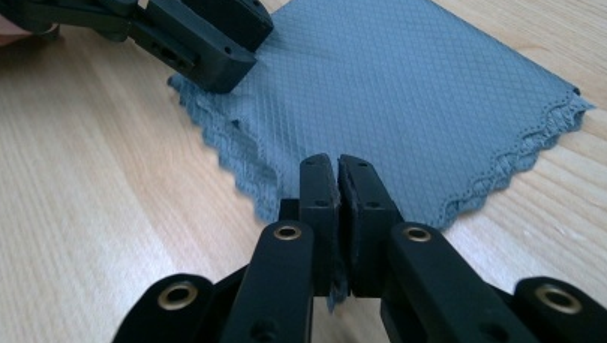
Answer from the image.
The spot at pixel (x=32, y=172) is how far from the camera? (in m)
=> I'd estimate 0.136m.
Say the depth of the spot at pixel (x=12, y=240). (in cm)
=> Depth: 12.1cm.
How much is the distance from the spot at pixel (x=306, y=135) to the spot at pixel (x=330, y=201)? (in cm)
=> roughly 4.6cm
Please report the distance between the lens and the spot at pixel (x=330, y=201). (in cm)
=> 7.5cm from the camera.
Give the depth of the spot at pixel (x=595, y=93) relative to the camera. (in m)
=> Roughly 0.128m.
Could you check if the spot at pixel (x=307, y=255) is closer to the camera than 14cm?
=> yep
